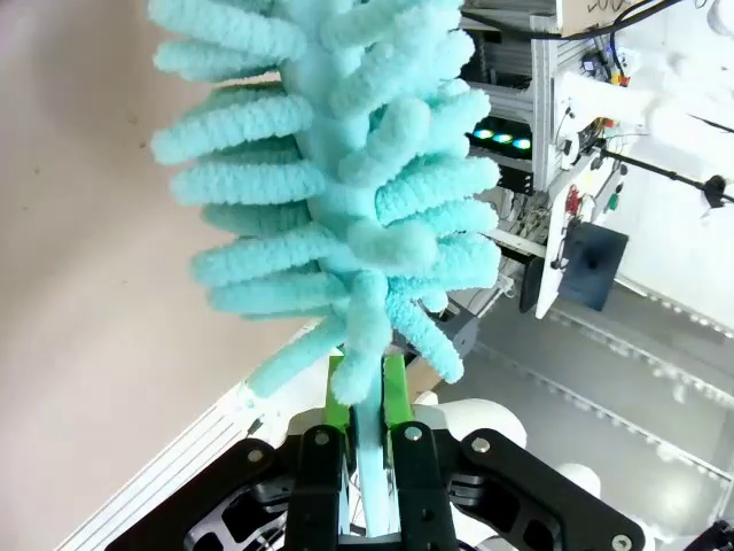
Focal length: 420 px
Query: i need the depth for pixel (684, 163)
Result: Its depth is about 197 centimetres.
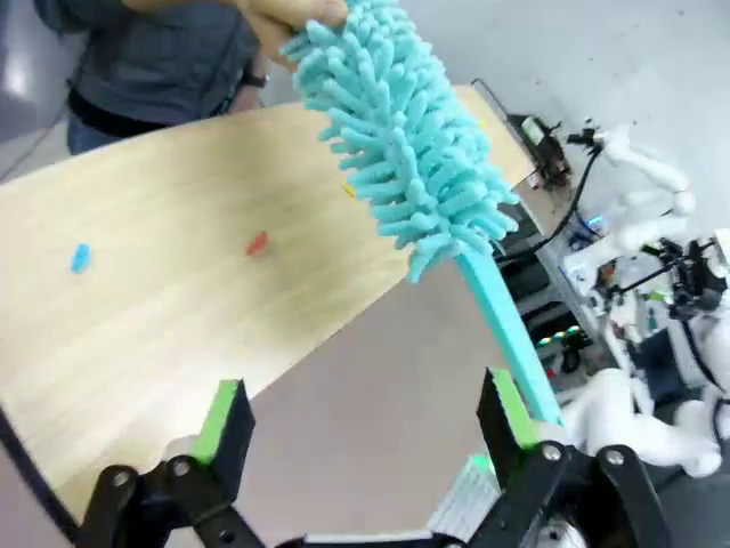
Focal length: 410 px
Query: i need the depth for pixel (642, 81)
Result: Its depth is about 238 centimetres.
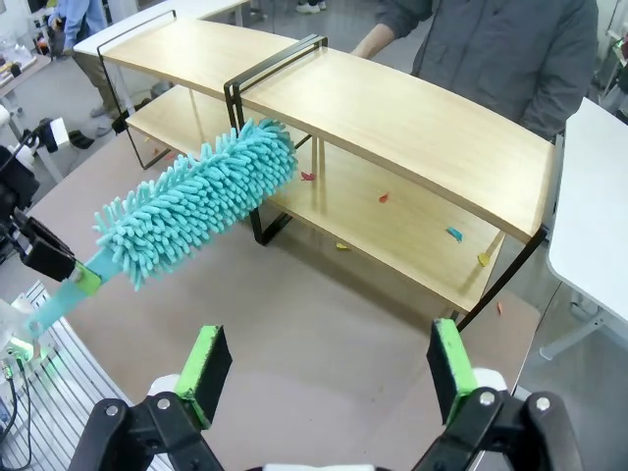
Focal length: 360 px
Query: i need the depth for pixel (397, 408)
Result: Its depth is about 53 centimetres.
